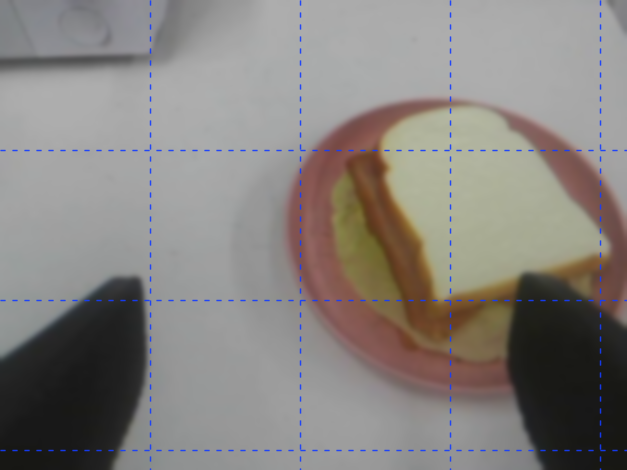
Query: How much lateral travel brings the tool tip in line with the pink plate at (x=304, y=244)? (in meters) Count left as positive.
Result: 0.010
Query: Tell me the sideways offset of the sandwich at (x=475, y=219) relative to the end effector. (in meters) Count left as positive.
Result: -0.088
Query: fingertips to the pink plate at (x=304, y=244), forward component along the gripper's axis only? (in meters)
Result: 0.254
